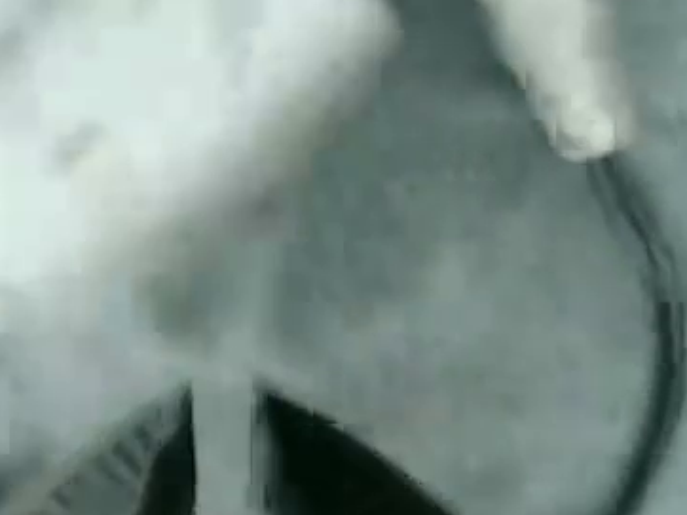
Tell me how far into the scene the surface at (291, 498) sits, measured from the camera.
The surface at (291, 498) sits about 9.8 centimeters away.
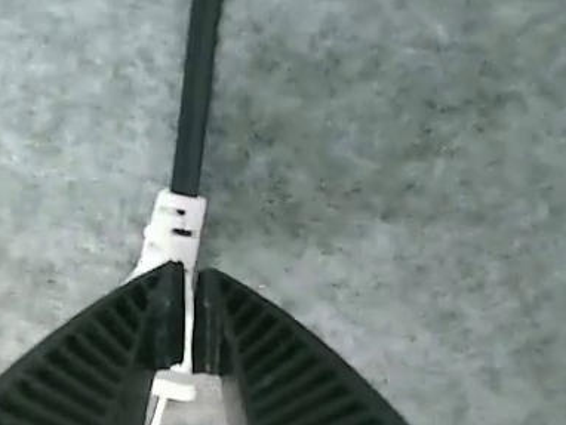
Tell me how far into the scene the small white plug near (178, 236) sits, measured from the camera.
The small white plug near (178, 236) sits about 14.1 centimeters away.
